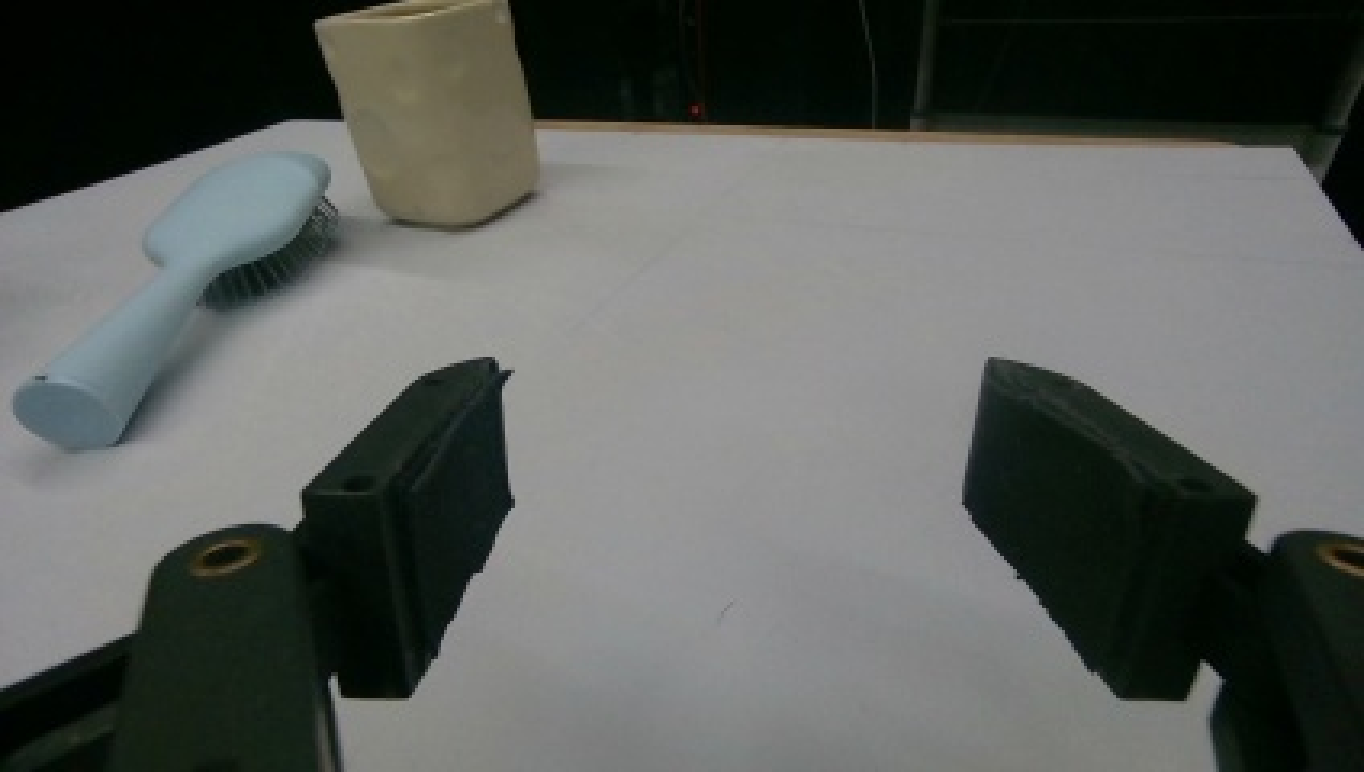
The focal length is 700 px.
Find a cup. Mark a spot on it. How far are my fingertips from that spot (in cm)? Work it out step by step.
Where the fingertips would meet: pixel (736, 426), depth ≈ 11.2 cm
Cup: pixel (432, 107), depth ≈ 34.6 cm
Forward = object depth - fingertip depth = 34.6 - 11.2 = 23.4 cm
Right of the fingertips ≈ -13.2 cm
Down from the fingertips ≈ -14.5 cm
Distance = √(forward² + right² + down²) = √(23.4² + (-13.2)² + (-14.5)²) = 30.5 cm
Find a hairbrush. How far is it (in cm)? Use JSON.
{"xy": [178, 291], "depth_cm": 28.2}
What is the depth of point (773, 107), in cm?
183.5
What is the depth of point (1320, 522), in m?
0.169
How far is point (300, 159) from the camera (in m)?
0.374
